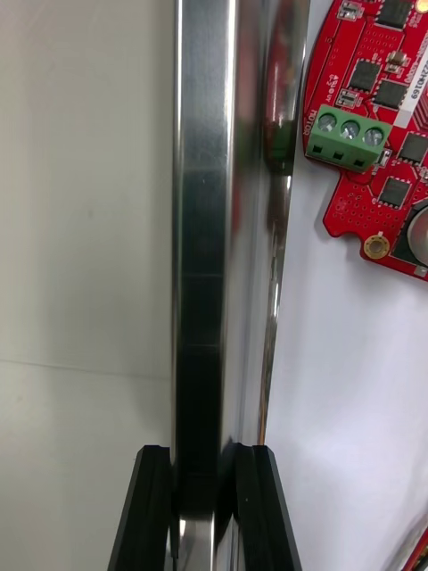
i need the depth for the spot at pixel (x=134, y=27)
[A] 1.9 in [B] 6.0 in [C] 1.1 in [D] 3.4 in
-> D
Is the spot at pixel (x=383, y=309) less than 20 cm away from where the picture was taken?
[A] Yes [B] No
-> A
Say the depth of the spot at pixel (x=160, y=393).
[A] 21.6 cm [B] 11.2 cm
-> B
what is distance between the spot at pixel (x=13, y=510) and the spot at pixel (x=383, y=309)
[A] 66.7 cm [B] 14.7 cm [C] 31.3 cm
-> B
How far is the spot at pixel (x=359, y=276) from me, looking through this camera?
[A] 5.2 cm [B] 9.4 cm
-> B
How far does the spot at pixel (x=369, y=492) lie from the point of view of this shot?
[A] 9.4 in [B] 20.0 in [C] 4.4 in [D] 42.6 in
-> C
